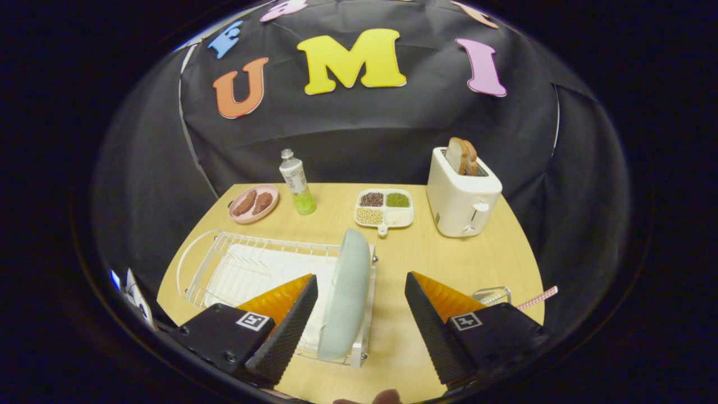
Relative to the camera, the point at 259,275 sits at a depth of 35.0 centimetres.
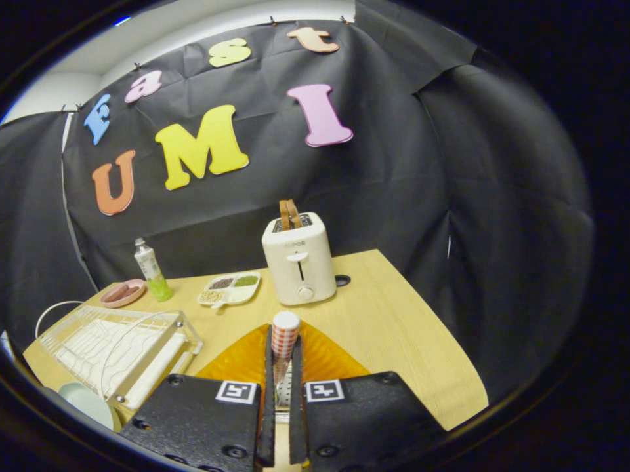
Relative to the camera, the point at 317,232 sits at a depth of 36.2 centimetres.
